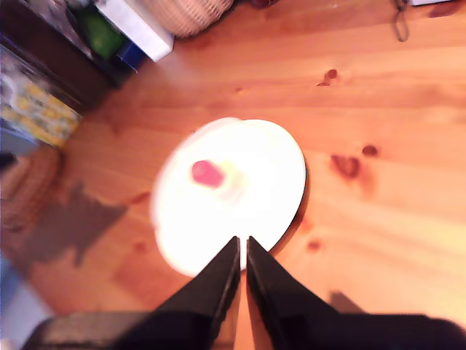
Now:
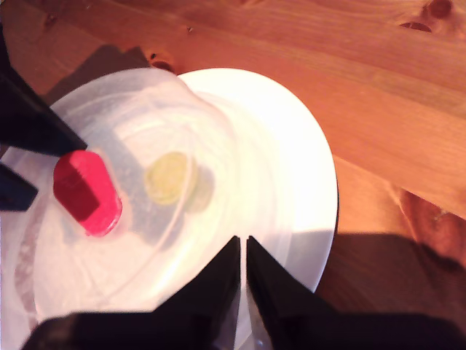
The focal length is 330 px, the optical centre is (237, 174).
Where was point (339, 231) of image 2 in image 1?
[308, 179]
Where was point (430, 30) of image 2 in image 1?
[329, 85]
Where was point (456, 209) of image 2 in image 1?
[352, 154]
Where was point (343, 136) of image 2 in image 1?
[301, 140]
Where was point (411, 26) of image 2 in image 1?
[321, 85]
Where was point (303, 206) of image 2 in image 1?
[288, 171]
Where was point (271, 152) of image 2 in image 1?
[269, 155]
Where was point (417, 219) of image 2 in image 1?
[338, 163]
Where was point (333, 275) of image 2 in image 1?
[309, 197]
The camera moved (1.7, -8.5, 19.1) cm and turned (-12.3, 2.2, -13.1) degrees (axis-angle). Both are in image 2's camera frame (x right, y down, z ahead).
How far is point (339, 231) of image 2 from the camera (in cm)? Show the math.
Match in image 1: (308, 179)
Lens distortion: small
Without the rotation = (308, 179) rotated by (12.3, -2.2, 13.1) degrees = (301, 123)
Shift in y = 123 - 231 = -108 px
Pixels from centre = 123 - 174 = -51 px
Depth = (focal length * move down - pixels from centre * move ahead) / shift = (330 * (-8.5) - (-51) * 19.1) / (-108) = (-2805 - (-974.1)) / (-108) = -1830.9 / (-108) = 17.0 cm
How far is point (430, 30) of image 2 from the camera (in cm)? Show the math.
Match in image 1: (329, 85)
Lens distortion: small
Without the rotation = (329, 85) rotated by (12.3, -2.2, 13.1) degrees = (349, 30)
Shift in x = 349 - 430 = -81 px
Pixels from centre = 349 - 237 = 112 px
Depth = (focal length * move right - pixels from centre * move ahead) / shift = (330 * 1.7 - 112 * 19.1) / (-81) = (561 - 2139.2) / (-81) = -1578.2 / (-81) = 19.5 cm
